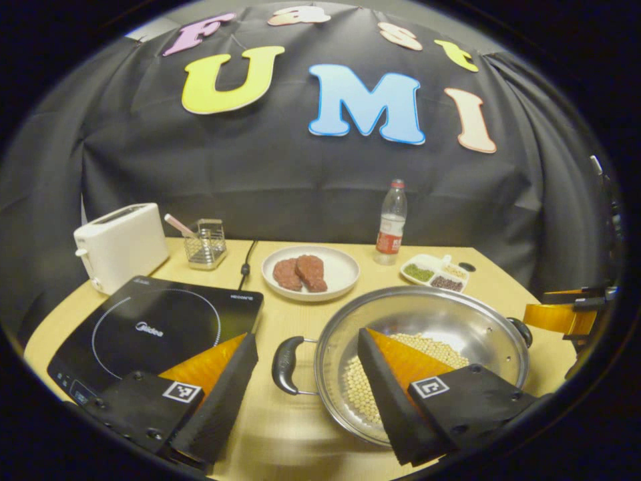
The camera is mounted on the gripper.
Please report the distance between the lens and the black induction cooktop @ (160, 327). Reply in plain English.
It's roughly 20.4 centimetres from the lens.
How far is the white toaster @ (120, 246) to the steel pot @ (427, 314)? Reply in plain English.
Around 59.6 centimetres, point to point.
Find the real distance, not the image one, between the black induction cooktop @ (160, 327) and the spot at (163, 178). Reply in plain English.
Just about 56.5 centimetres.
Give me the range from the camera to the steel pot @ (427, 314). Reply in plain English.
Roughly 28.9 centimetres from the viewpoint.
